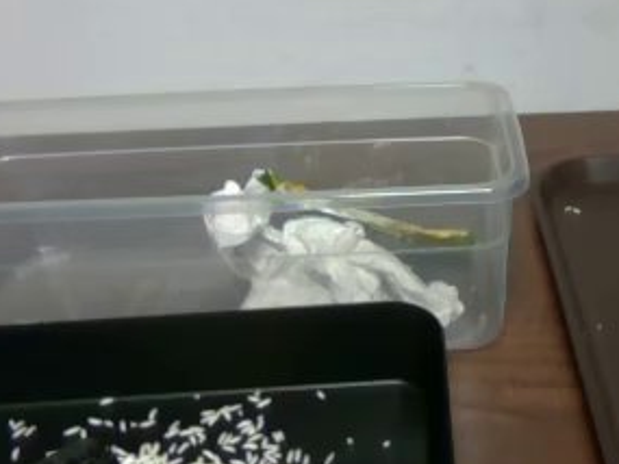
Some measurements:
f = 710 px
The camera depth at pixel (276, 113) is forty-three centimetres.
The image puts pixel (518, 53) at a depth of fifty-six centimetres.
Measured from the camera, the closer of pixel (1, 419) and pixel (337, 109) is pixel (1, 419).
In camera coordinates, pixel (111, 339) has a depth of thirty-five centimetres.
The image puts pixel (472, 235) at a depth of thirty-one centimetres.
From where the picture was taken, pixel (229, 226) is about thirty-two centimetres away.
